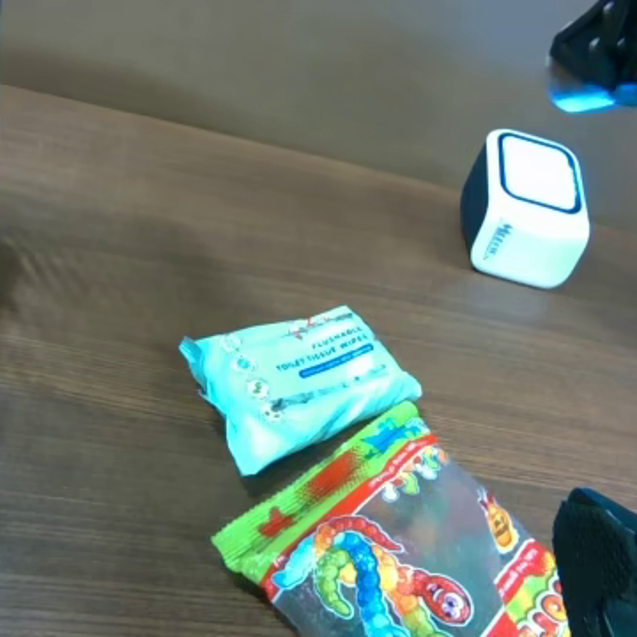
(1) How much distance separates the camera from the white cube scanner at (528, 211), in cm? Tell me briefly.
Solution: The camera is separated from the white cube scanner at (528, 211) by 46.5 centimetres.
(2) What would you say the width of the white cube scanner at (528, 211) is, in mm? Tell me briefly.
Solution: The white cube scanner at (528, 211) measures 117 millimetres across.
